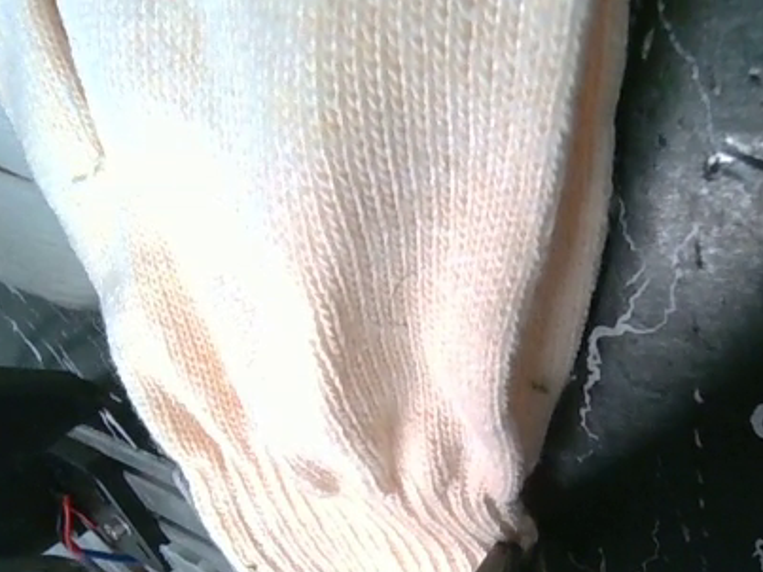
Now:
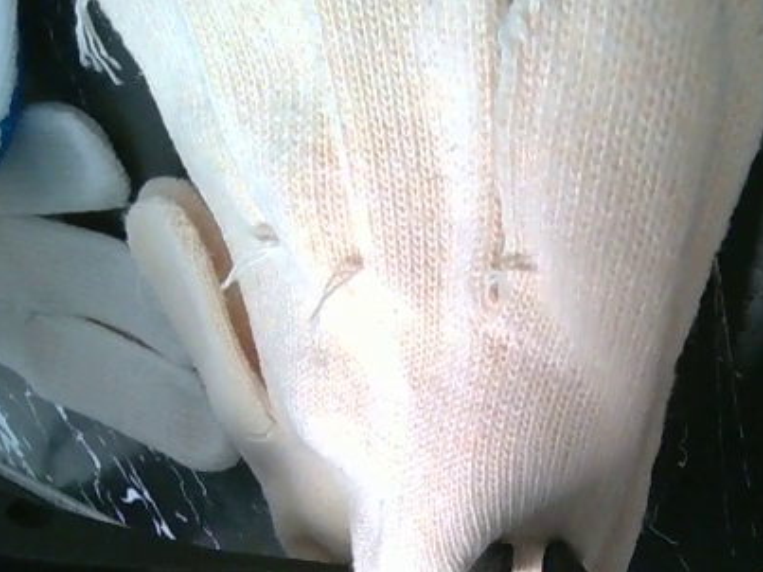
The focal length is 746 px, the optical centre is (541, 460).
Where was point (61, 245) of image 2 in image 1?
out of view
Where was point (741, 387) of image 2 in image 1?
moved
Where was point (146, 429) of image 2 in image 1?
[19, 270]
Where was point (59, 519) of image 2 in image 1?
moved
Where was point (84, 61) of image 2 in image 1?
out of view
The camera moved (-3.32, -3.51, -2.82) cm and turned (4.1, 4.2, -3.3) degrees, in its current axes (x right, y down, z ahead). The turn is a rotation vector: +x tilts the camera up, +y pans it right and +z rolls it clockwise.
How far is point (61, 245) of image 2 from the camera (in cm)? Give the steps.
In image 1: out of view, so can't triangulate
Depth: about 19.6 cm
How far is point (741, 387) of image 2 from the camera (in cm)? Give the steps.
In image 1: it moved, so can't triangulate
Depth: about 11.1 cm
